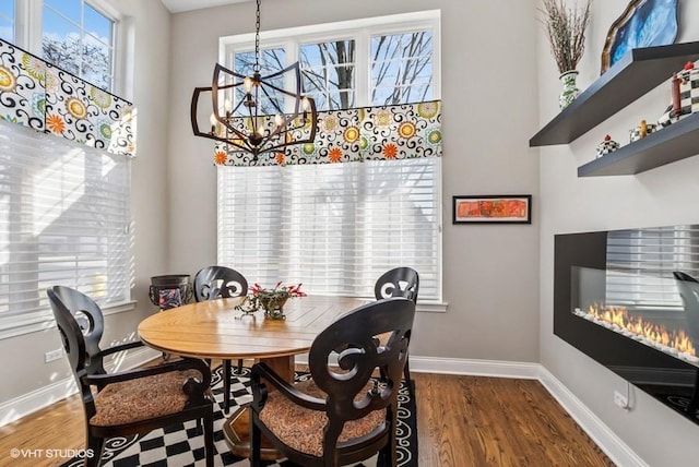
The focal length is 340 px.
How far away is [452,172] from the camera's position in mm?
3199

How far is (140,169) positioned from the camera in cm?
346

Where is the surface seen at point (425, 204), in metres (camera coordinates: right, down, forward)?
(0.73, -0.28, 3.28)

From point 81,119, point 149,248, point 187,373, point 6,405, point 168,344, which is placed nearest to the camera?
point 168,344

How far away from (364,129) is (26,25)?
106 inches

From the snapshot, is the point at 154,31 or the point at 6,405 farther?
the point at 154,31

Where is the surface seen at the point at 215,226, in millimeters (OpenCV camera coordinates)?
(-1455, -77, 3684)

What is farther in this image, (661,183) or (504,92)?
(504,92)

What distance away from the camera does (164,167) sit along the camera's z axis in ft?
12.3

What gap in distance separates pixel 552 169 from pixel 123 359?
422cm

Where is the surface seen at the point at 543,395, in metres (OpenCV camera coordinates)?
(1.54, 1.29, 2.70)

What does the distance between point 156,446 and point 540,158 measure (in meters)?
3.58

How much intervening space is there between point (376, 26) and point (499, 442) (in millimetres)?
3728

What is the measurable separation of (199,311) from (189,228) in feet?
6.02

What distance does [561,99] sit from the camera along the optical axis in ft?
7.35

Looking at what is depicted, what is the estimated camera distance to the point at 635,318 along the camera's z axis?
67.5 inches

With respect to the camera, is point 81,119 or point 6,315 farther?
point 81,119

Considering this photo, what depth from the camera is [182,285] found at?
131 inches

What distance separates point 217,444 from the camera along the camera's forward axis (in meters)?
2.03

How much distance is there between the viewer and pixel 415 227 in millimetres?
3285

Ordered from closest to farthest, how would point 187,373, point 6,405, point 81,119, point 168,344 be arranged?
point 168,344
point 187,373
point 6,405
point 81,119

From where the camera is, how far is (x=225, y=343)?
1544 mm

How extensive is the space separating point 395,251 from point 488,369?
4.48 feet
